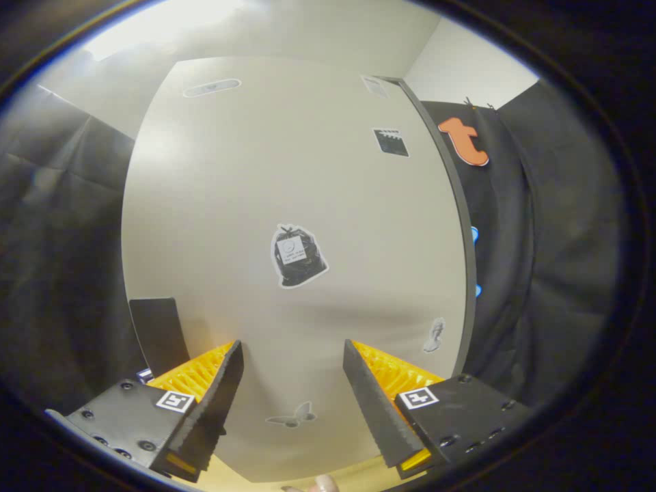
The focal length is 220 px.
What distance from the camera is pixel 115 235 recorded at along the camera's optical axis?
0.49 metres

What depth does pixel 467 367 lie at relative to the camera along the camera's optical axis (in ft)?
2.19

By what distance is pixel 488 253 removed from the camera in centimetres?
67.3

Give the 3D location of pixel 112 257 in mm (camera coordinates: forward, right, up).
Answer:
(475, -696, -35)

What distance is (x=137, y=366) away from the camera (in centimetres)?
44.4

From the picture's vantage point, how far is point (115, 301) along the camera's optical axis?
1.500 feet

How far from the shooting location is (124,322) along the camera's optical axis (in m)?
0.47

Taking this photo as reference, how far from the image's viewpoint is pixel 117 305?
0.46 meters

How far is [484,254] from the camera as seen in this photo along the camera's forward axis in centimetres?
67.5

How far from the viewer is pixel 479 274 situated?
2.223ft
